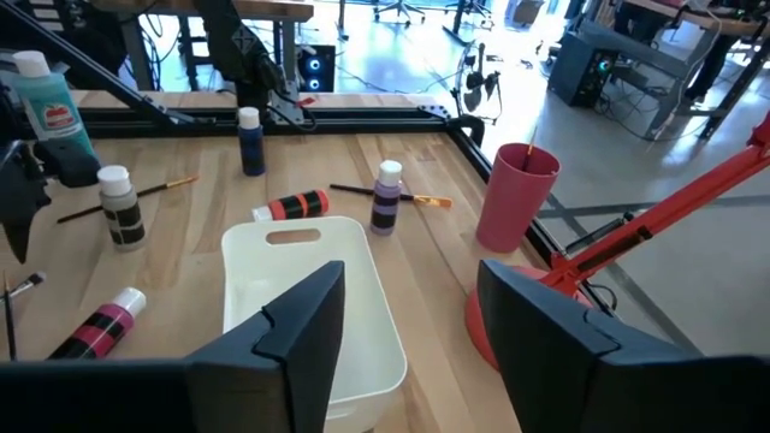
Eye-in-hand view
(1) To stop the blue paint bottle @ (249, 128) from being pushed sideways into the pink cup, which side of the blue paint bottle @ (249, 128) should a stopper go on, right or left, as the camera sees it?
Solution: Right
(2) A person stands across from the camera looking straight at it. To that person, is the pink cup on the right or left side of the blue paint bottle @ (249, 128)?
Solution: Left
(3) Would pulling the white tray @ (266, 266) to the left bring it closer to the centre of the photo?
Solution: No
